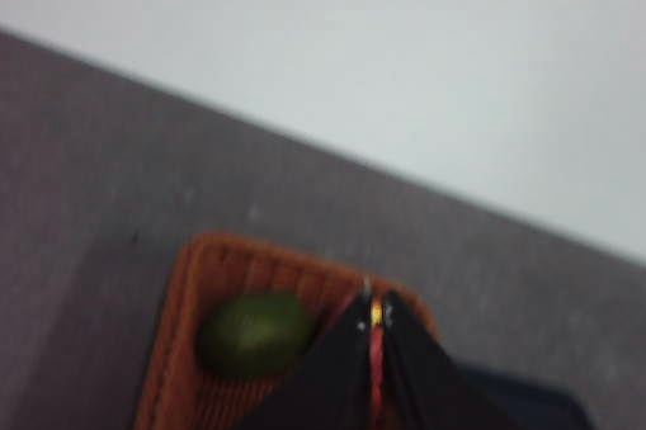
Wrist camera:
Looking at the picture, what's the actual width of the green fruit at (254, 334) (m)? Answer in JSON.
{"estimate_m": 0.076}
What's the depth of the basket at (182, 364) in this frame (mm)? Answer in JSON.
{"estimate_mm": 330}
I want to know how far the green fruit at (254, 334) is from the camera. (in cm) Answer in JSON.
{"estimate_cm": 36.3}
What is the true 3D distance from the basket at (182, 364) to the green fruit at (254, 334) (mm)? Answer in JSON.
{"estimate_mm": 48}
